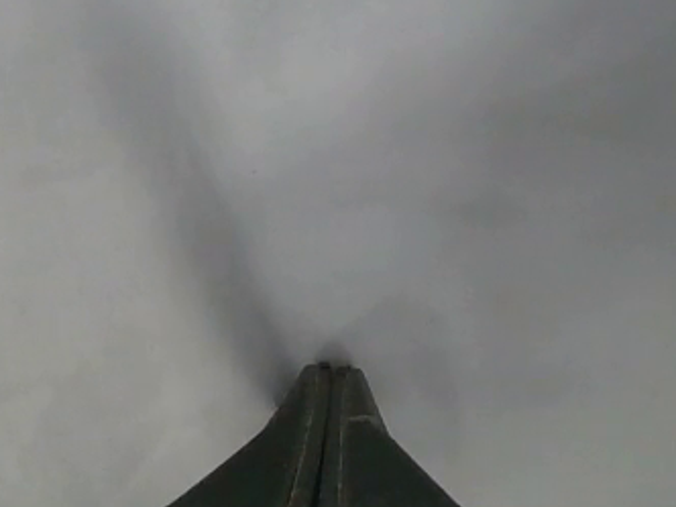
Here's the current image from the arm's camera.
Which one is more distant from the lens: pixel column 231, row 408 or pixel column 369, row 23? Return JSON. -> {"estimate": "pixel column 231, row 408"}
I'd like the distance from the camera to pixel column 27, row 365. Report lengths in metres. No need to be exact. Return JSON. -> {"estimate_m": 0.15}
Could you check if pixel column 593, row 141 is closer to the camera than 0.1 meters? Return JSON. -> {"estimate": false}
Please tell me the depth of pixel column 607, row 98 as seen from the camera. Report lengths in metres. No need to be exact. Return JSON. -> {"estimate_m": 0.13}
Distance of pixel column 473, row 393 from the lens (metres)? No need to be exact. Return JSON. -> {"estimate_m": 0.15}
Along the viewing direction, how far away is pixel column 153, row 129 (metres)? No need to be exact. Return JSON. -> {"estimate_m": 0.13}
